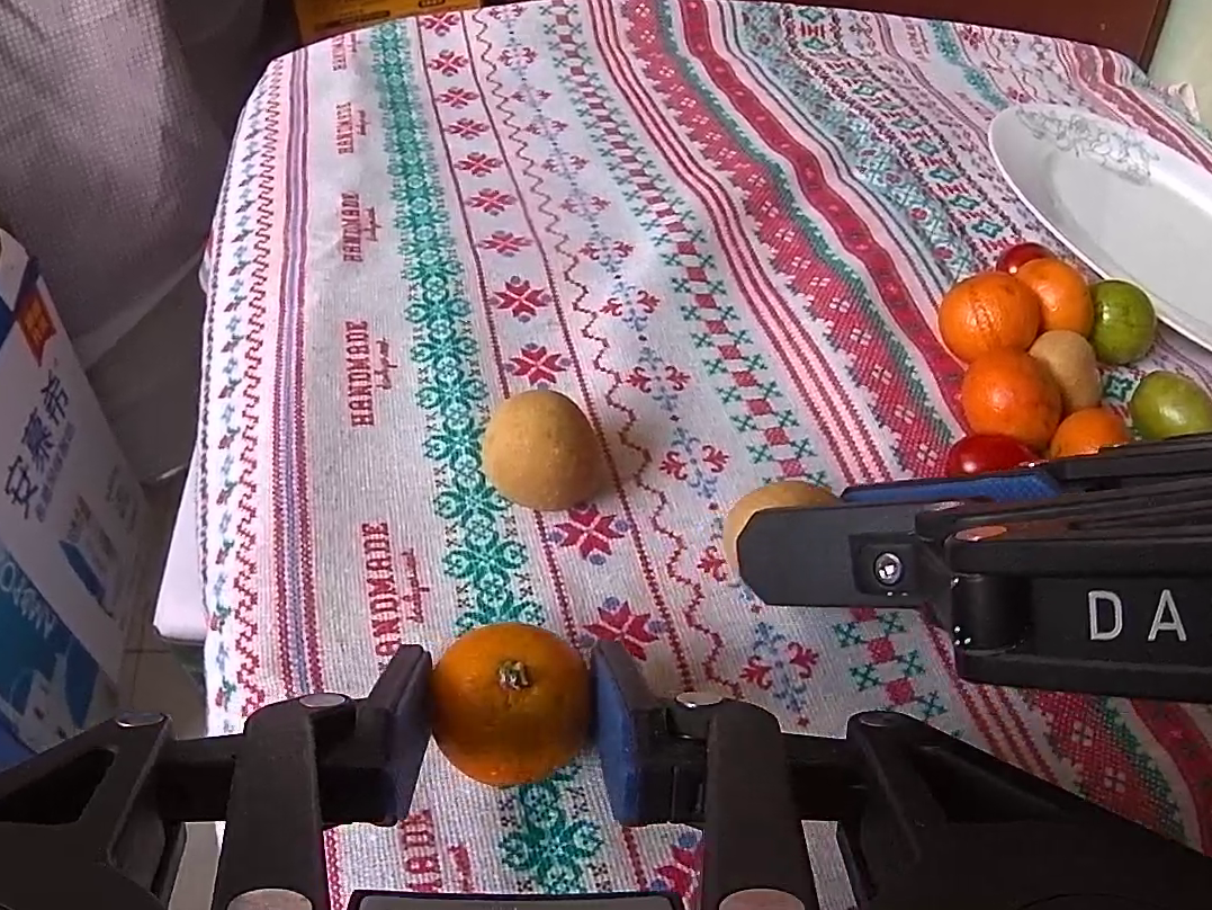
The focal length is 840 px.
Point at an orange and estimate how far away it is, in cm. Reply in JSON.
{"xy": [512, 705], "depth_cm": 13.4}
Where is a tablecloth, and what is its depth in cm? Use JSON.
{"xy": [630, 226], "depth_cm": 27.7}
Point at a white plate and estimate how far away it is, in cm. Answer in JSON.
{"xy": [1193, 249], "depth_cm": 29.0}
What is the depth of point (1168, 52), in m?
0.421
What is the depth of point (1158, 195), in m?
0.320
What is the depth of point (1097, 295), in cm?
23.3
